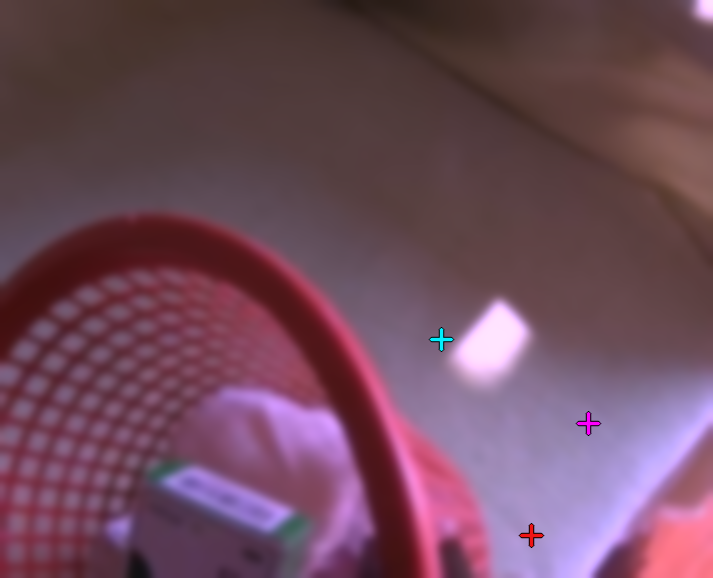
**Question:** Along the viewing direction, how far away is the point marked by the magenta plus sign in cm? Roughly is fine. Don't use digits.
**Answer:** thirty-six centimetres

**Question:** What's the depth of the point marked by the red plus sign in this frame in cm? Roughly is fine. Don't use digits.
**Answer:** thirty-two centimetres

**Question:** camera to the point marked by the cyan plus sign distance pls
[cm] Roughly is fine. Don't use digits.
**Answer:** thirty-eight centimetres

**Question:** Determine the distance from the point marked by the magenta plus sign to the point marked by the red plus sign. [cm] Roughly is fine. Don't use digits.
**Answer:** eight centimetres

